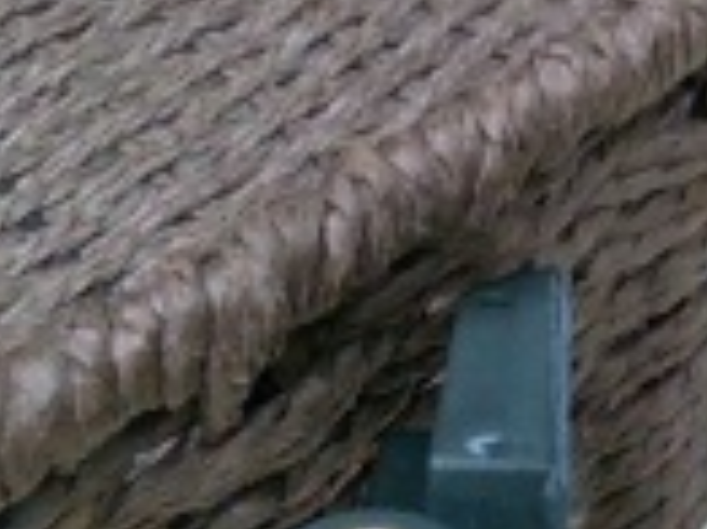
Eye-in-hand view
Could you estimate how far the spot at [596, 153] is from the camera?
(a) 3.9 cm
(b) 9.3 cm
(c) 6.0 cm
(b) 9.3 cm
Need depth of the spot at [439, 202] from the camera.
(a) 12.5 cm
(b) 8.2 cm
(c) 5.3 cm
(b) 8.2 cm
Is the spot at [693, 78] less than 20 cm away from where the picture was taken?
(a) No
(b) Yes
(b) Yes
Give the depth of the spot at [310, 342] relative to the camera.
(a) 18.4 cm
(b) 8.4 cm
(b) 8.4 cm
